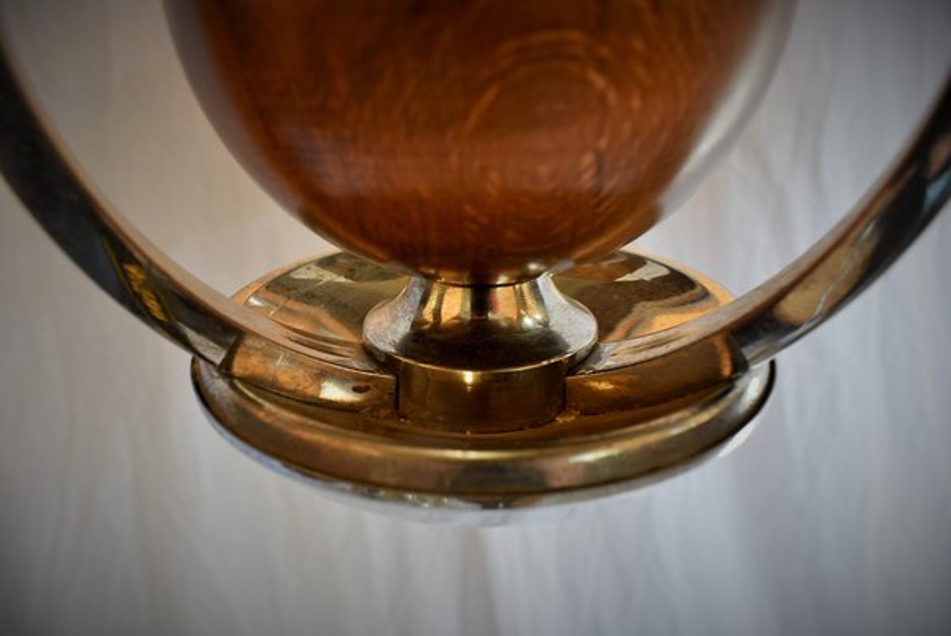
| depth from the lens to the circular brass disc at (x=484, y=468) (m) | 0.290 |
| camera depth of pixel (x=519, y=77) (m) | 0.269 |
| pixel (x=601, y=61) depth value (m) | 0.270 |
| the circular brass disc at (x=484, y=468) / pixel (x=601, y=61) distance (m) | 0.074 |
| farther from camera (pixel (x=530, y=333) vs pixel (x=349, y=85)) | pixel (x=530, y=333) |
